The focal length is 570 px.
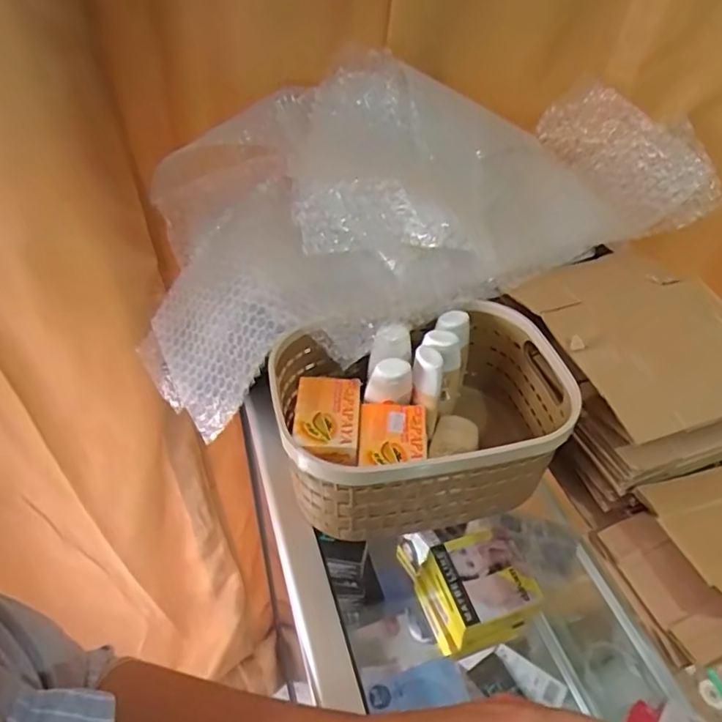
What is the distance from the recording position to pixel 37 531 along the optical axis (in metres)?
0.726

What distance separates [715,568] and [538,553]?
12.25 inches

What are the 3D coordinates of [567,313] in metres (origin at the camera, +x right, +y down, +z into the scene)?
(0.167, -0.039, 0.461)

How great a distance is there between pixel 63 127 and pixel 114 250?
0.116m

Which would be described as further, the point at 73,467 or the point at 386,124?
the point at 73,467

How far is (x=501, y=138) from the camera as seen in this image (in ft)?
1.838

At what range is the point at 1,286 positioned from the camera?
0.524 metres

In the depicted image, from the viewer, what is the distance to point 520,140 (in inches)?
22.49

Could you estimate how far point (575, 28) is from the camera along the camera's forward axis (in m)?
0.548

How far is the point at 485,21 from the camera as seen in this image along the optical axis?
0.549 meters

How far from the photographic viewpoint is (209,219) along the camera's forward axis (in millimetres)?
555

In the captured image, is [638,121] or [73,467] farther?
[73,467]

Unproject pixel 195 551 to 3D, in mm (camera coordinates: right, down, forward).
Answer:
(-293, 336, 1006)

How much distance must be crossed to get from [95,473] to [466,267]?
52.5cm

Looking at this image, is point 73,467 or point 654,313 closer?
point 654,313

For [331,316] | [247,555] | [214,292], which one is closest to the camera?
[331,316]

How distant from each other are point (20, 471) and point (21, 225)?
0.310 m

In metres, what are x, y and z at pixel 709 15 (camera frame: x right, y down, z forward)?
(0.319, -0.316, 0.521)

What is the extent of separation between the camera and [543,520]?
0.695 m

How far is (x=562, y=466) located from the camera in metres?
0.451

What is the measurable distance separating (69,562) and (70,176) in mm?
557

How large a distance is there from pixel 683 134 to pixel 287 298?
16.02 inches

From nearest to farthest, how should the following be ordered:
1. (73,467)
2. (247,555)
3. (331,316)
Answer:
(331,316), (73,467), (247,555)
